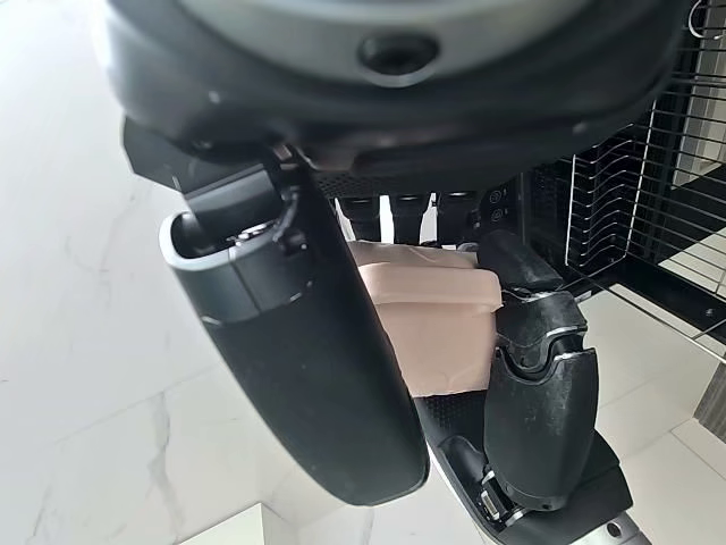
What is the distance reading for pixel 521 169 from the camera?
0.204 ft

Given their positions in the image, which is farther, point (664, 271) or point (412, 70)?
point (664, 271)

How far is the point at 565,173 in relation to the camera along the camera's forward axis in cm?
42.8

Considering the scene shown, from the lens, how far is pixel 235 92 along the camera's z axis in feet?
0.15

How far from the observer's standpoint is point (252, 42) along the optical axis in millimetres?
42

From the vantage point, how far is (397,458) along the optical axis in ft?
0.27

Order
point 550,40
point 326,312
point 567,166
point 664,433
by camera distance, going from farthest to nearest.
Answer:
point 664,433 → point 567,166 → point 326,312 → point 550,40

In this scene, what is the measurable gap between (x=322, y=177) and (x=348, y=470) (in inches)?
2.60

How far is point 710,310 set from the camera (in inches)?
16.77

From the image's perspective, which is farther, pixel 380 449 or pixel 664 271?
pixel 664 271

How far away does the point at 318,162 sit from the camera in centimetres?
5.9

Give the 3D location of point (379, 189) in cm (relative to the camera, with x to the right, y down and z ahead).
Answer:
(0.4, -2.4, 8.4)

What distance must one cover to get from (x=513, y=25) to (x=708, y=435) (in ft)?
4.77

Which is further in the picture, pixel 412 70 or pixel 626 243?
pixel 626 243

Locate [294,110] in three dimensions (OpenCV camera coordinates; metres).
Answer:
(-0.010, -0.025, 0.048)

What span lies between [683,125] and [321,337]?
1.972 ft

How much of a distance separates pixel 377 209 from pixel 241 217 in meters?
0.08

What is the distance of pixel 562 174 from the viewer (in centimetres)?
42.7

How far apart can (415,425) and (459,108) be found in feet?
0.24

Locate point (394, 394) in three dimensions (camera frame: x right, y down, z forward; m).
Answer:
(0.007, 0.025, 0.077)

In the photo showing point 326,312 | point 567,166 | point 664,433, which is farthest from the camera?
point 664,433

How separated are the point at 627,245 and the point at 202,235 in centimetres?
63.3

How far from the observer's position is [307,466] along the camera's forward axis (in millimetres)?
79
